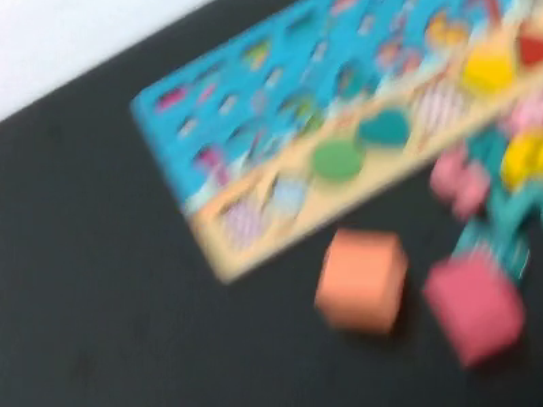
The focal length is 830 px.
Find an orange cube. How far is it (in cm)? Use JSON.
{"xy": [358, 296], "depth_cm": 43.5}
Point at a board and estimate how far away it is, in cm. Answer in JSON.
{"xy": [234, 125], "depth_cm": 57.1}
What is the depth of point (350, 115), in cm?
55.3
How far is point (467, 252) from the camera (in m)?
0.472
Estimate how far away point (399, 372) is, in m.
0.439
